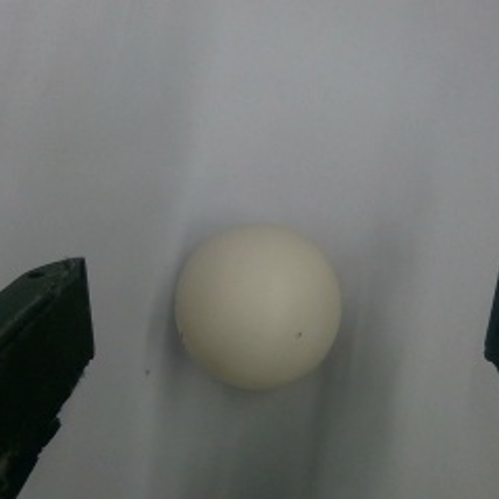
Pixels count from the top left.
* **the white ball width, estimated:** 4 centimeters
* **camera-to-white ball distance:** 10 centimeters
